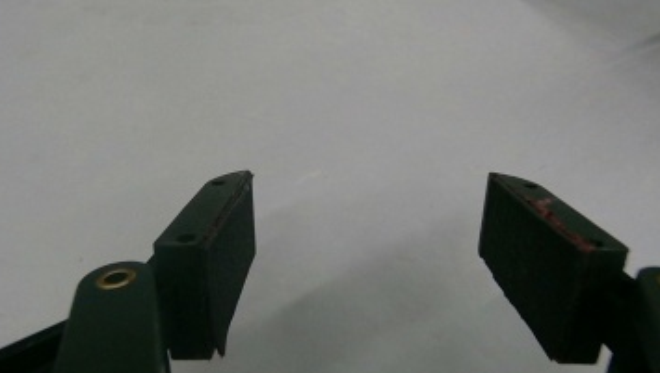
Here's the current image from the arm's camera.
Prompt: Which is further into the scene, the point at (x=77, y=357) or the point at (x=285, y=15)?
(A) the point at (x=77, y=357)
(B) the point at (x=285, y=15)
Response: B

Prompt: distance from camera to the point at (x=12, y=130)?
(A) 0.328 m
(B) 0.168 m
(C) 0.086 m
Response: B

Prompt: How far away from the viewer does the point at (x=467, y=67) sit?
(A) 0.075 m
(B) 0.189 m
(C) 0.119 m
Response: B

Prompt: I want to know how far the point at (x=12, y=130) is from the point at (x=285, y=15).
(A) 0.143 m
(B) 0.581 m
(C) 1.171 m
(D) 0.288 m
Response: A

Prompt: which one is more distant the point at (x=328, y=305) or the point at (x=79, y=97)
(A) the point at (x=79, y=97)
(B) the point at (x=328, y=305)
Response: A

